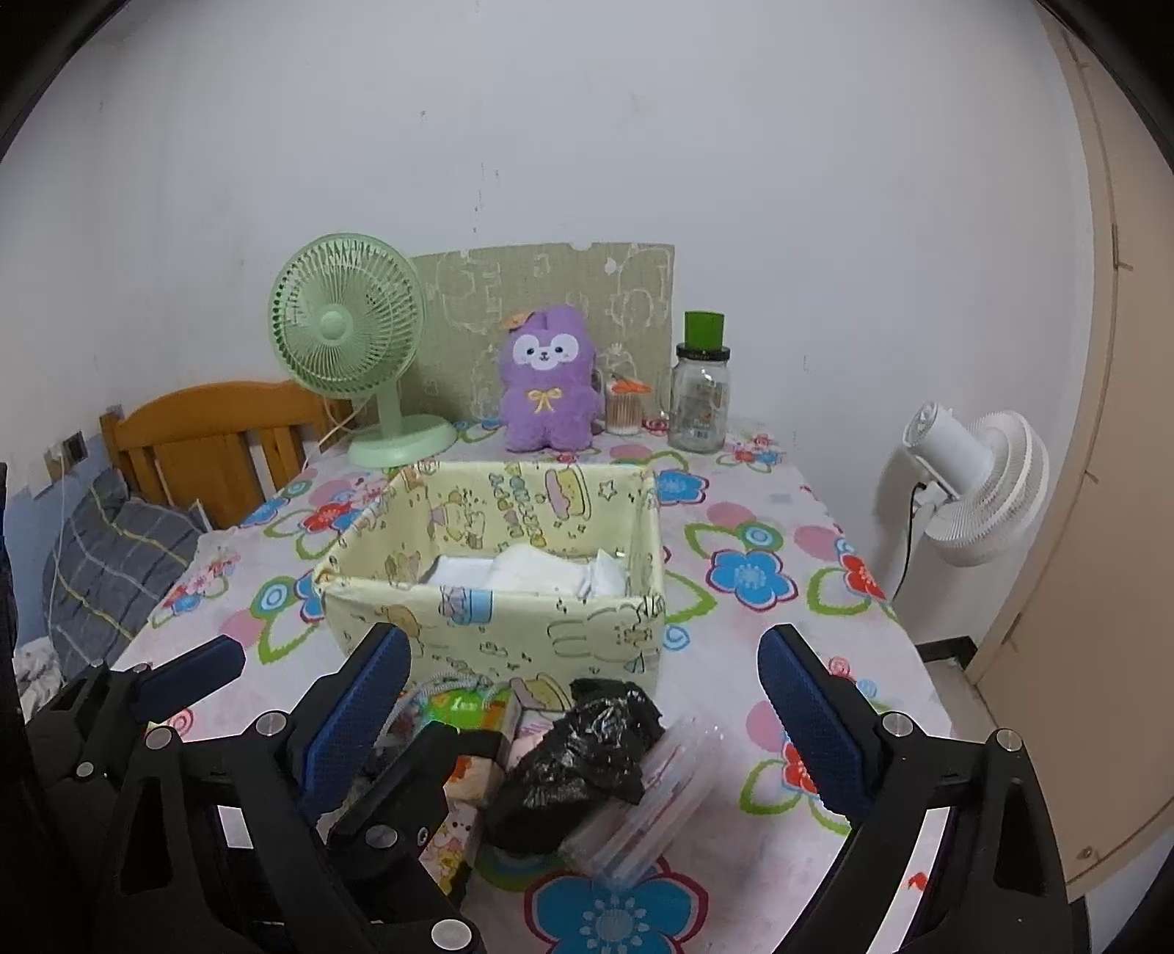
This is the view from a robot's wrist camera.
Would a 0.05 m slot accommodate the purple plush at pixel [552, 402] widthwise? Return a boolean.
False

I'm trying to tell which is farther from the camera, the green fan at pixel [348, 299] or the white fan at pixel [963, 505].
It's the white fan.

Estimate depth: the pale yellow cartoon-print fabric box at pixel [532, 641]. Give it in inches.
8.8 in or so.

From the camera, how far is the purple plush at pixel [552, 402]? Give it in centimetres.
Close to 59.1 cm.

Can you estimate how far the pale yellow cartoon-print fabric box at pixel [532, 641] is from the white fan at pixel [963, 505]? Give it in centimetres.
It's about 72.6 cm.

